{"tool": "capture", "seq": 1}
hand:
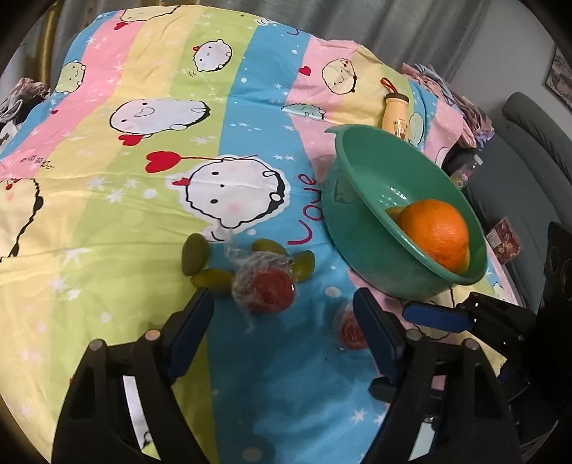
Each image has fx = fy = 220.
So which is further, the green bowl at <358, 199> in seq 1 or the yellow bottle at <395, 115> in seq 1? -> The yellow bottle
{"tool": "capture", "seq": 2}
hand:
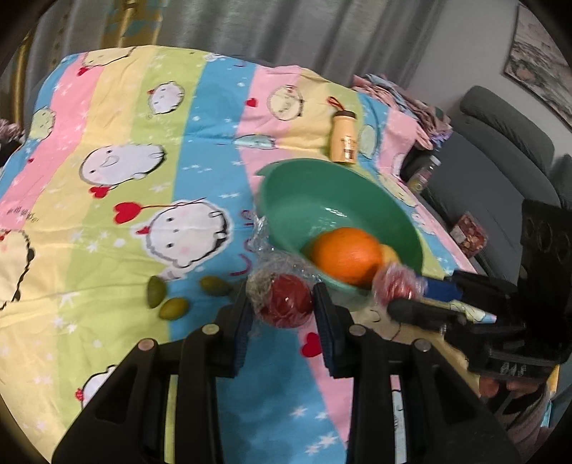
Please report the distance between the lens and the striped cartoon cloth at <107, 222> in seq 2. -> 0.201 m
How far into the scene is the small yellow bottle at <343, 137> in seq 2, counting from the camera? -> 0.493 m
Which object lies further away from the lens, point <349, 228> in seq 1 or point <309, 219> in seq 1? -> Point <309, 219> in seq 1
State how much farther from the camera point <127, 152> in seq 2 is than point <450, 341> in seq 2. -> 0.213 m
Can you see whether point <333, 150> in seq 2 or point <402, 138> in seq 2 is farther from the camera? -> Point <402, 138> in seq 2
